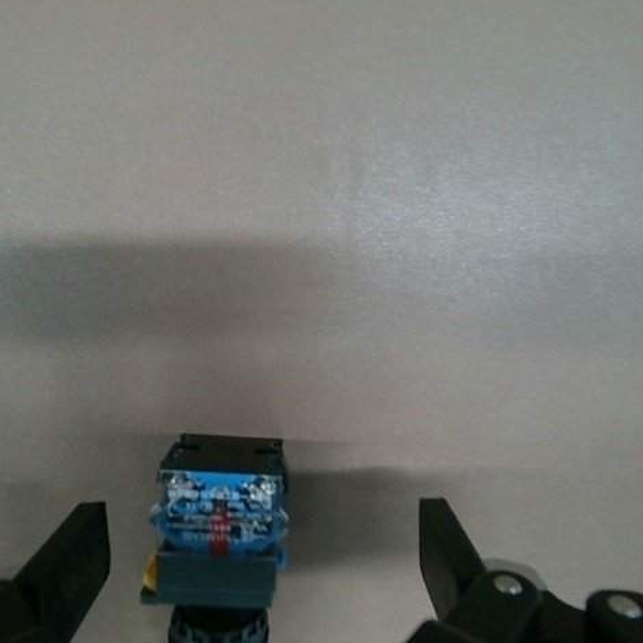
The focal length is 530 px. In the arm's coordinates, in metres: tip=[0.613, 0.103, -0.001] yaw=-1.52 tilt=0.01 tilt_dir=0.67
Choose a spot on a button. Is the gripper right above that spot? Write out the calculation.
Button: pixel (216, 527)
Where the gripper would land: (264, 509)
Error right in the picture: about -0.011 m
Error up in the picture: about 0.008 m, after correcting for the viewing angle (in raw pixels, the point is below the landing spot)
Picture right, in the arm's axes = (cos(yaw), sin(yaw)) = (cos(-1.52), sin(-1.52)) = (0.051, -0.999)
Picture up, in the arm's axes = (-sin(yaw), cos(yaw)) = (0.999, 0.051)
Move = error right * picture right + error up * picture up = -0.011 * (0.051, -0.999) + 0.008 * (0.999, 0.051) = (0.007, 0.011) m
Target = tip + move = (0.613, 0.103) + (0.007, 0.011) = (0.620, 0.114) m
Length of the move = sqrt(0.007^2 + 0.011^2) = 0.013 m
Lined up (within 0.02 m)? 0.013 < 0.02, so yes
